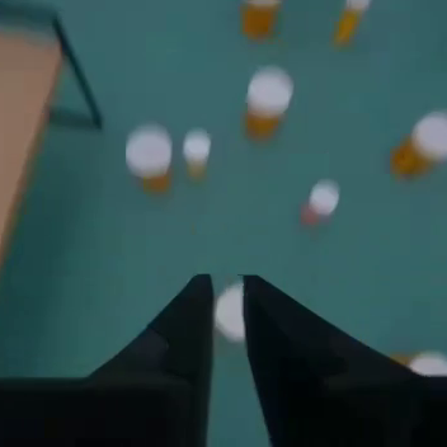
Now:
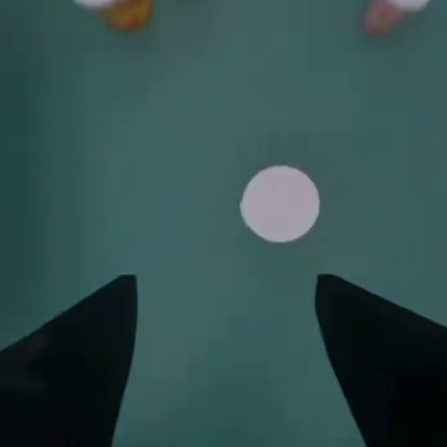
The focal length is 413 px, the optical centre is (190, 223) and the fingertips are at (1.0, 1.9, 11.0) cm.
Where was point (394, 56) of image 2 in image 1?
[314, 239]
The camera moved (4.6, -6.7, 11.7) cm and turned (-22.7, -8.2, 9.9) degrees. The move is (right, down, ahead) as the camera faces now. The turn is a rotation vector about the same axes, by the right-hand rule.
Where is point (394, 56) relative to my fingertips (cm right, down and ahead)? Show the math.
In image 1: (314, 239)
Lens distortion: small, but the shift is too small to rely on once the turn is undone
Estimated depth ≈ 26.8 cm
Right of the camera ≈ 13.4 cm
Down from the camera ≈ -11.0 cm
From the fingertips = (right, down, depth) − fingertips = (13.4, -11.0, 26.8) − (1.0, 1.9, 11.0) = (12.4, -12.9, 15.8) cm
Between the fingers? no
